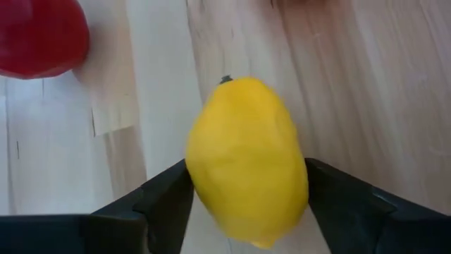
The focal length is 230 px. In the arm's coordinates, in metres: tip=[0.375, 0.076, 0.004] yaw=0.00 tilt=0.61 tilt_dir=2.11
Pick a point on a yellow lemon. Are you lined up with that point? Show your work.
Yellow lemon: pixel (246, 162)
Going straight down, the gripper lands at: (248, 169)
Offset right in the picture ≈ 0.008 m
Offset up in the picture ≈ 0.003 m
Picture right, in the arm's axes = (cos(yaw), sin(yaw)) = (cos(0.00), sin(0.00)) = (1.000, 0.000)
Picture up, in the arm's axes = (-sin(yaw), cos(yaw)) = (0.000, 1.000)
Move = offset right × picture right + offset up × picture up = 0.008 × (1.000, 0.000) + 0.003 × (0.000, 1.000) = (0.008, 0.003) m
Target = tip + move = (0.375, 0.076) + (0.008, 0.003) = (0.383, 0.079) m
Distance to move = √(0.008² + 0.003²) = 0.009 m
Lined up (within 0.02 m)? 0.009 < 0.02, so yes
